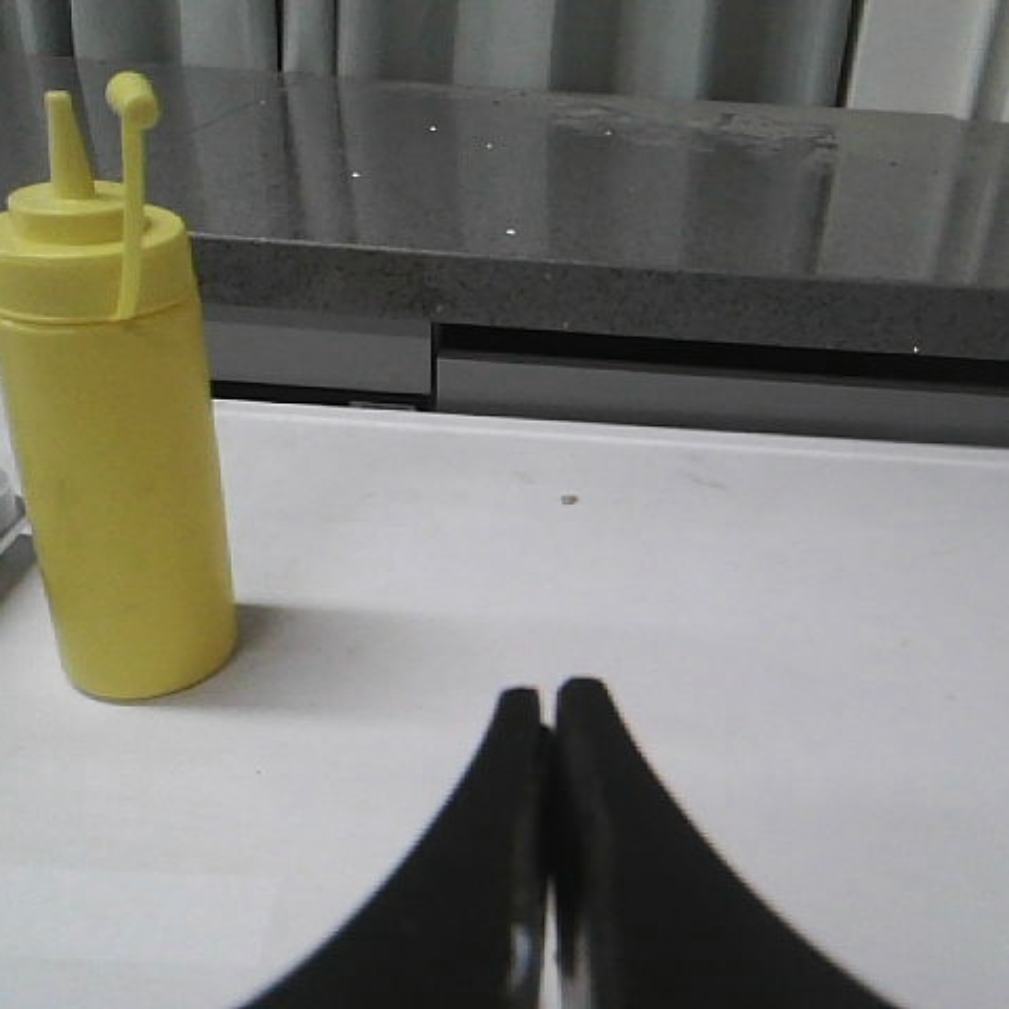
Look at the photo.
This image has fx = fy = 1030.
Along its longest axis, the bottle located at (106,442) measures 19.9cm.
